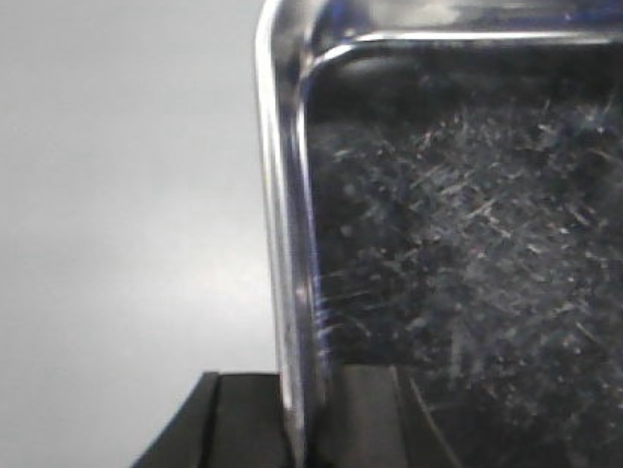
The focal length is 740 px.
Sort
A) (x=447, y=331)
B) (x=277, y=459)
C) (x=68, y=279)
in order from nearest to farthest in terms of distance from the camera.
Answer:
(x=277, y=459) < (x=447, y=331) < (x=68, y=279)

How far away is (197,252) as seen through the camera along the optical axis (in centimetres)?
132.3

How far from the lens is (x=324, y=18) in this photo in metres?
0.17

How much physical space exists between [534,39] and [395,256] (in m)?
0.07

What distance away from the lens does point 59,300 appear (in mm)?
1188

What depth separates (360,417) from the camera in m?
0.10

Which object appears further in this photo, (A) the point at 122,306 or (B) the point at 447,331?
(A) the point at 122,306

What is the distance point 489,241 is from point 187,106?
1.25 m

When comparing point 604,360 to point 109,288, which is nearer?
point 604,360

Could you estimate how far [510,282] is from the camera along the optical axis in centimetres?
17.1

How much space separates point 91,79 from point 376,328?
3.964ft

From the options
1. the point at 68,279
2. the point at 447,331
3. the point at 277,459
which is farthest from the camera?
the point at 68,279

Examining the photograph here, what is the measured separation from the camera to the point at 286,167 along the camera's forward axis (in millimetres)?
172

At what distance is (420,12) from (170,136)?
1.23 meters

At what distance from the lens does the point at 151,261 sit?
1283mm

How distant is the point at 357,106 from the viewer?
17.1 cm

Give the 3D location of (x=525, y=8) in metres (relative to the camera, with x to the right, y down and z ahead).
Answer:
(0.053, -0.056, 0.184)

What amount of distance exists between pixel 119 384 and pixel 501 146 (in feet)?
3.70

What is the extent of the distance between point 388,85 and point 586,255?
6.0cm

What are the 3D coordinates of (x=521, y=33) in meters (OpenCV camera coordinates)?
(0.052, -0.050, 0.185)

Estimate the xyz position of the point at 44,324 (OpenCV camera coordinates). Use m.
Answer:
(-0.418, 0.141, 1.163)

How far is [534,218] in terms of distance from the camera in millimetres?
171

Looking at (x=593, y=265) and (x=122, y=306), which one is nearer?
(x=593, y=265)
